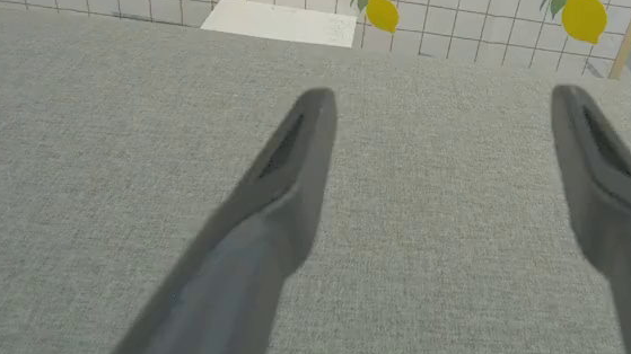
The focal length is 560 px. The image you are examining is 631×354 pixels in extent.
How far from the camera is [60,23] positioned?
41.1 cm

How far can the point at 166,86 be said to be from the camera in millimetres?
345

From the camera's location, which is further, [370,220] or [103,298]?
[370,220]

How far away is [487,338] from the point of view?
21.8 centimetres

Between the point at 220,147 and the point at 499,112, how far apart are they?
0.554ft

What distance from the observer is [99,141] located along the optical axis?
30.2 centimetres

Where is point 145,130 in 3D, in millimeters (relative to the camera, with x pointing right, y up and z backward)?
(-88, 26, -310)

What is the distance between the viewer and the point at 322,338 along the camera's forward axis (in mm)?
218

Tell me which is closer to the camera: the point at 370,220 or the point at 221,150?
the point at 370,220

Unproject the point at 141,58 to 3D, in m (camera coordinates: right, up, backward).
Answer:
(-0.111, 0.077, -0.373)

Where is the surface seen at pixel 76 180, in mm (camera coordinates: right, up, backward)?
(-108, 0, -280)

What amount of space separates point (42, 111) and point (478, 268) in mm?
241

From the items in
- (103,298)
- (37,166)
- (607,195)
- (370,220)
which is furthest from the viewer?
(37,166)

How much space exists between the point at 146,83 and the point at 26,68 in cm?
7.5

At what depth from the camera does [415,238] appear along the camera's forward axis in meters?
0.255

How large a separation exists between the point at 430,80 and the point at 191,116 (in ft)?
0.507

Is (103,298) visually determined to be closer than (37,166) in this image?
Yes

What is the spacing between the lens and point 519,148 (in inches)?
12.18

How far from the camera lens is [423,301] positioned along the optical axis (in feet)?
0.756

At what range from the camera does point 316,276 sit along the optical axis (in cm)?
23.8

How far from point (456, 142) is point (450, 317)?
0.115 m

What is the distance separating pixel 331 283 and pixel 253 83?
0.159m

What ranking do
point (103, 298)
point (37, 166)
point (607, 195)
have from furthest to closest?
point (37, 166) → point (103, 298) → point (607, 195)
